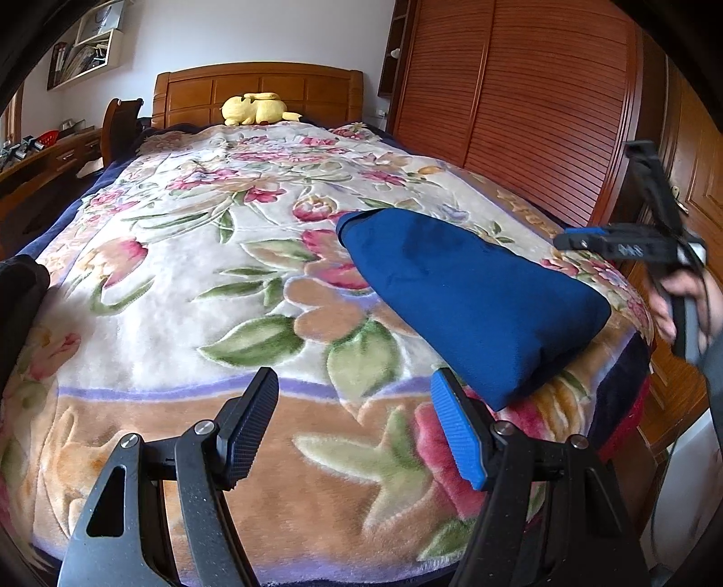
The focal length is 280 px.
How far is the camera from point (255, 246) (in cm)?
35.9

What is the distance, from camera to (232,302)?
263 mm

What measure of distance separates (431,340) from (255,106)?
158.1 centimetres

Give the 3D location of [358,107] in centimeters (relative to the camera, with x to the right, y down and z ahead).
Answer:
(3.0, -135.7, 158.2)

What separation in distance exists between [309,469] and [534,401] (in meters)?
0.20

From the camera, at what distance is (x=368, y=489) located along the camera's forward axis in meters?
0.14

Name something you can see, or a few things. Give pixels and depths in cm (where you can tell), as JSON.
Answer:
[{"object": "blue garment", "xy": [469, 298]}, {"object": "dark garment", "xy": [17, 289]}, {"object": "bed", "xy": [181, 280], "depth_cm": 28.0}]

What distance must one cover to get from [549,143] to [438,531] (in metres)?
1.05

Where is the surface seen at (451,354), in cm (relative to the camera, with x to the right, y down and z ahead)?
(8.1, 4.3, 22.0)

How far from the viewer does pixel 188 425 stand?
155 millimetres

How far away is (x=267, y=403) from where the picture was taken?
3.97 inches

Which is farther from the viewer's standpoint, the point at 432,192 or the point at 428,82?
the point at 428,82

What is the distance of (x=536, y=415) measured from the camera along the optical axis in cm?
19.1

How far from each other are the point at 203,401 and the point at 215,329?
0.254 ft

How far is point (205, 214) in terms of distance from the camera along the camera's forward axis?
426 millimetres

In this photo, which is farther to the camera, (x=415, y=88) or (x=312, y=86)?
(x=312, y=86)

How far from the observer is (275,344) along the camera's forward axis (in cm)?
22.9

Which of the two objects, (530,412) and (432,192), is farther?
(432,192)
